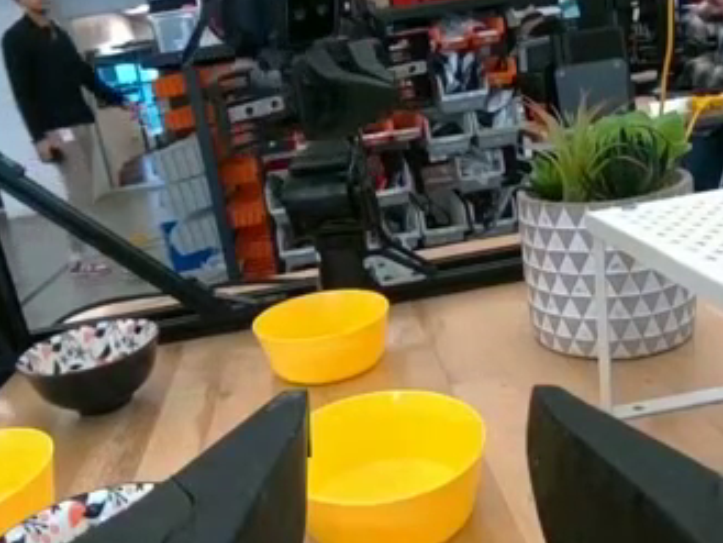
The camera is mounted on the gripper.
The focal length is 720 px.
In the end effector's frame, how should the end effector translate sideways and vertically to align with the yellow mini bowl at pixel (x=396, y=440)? It's 0.020 m to the right and 0.186 m down.
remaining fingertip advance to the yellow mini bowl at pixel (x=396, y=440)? I'd say 0.290 m.
